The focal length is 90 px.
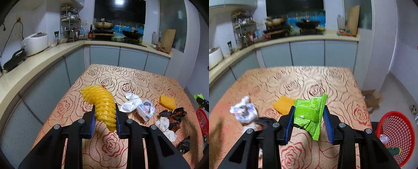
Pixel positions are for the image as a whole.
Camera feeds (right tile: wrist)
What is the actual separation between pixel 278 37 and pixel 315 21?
0.488 m

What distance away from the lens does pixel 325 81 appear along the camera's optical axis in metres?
0.351

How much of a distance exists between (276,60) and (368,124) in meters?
1.026

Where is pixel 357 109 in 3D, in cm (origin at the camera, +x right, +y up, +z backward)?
(13.2, -7.5, -23.6)

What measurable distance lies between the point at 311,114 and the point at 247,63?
37.91 inches

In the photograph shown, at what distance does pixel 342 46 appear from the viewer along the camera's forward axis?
0.867 meters

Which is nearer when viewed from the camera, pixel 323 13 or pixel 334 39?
pixel 334 39

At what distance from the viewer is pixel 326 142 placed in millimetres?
169

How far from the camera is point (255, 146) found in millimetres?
49

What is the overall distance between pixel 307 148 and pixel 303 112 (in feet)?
0.407

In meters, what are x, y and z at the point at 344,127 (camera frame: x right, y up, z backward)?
(0.028, -0.039, -0.070)

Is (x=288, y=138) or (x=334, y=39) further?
(x=334, y=39)

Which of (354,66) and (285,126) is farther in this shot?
(354,66)

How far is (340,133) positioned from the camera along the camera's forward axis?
0.067 metres

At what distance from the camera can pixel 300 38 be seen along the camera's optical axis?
82.1 centimetres

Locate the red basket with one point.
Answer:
(397, 136)

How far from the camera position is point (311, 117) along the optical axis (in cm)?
9.6

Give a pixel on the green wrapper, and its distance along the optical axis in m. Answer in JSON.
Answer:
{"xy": [310, 114], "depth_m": 0.098}

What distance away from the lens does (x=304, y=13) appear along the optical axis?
3.442ft
